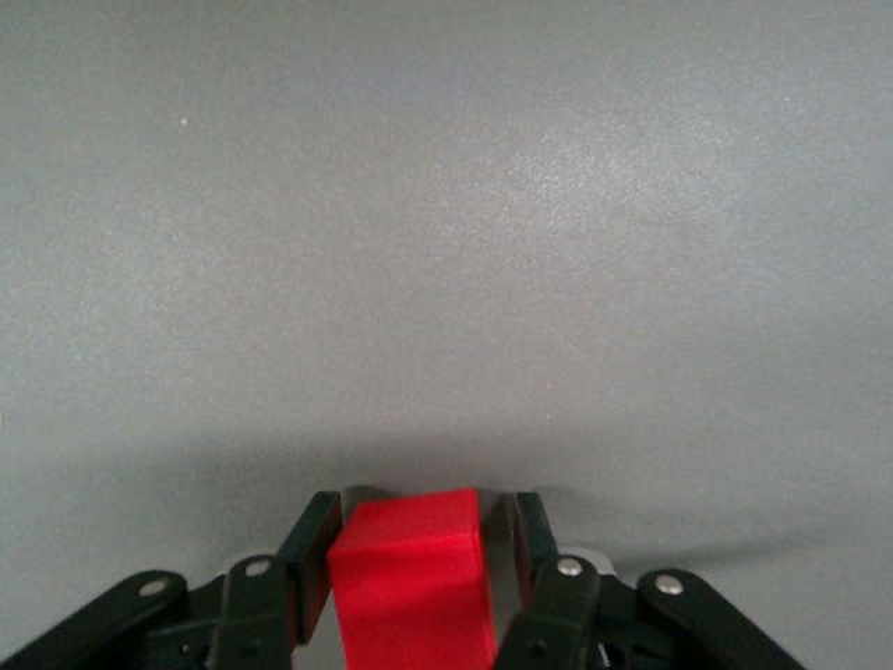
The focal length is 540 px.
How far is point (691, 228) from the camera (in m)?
0.157
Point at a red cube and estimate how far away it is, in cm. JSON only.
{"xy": [415, 588], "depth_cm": 12.0}
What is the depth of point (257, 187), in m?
0.160
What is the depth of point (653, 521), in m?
0.158
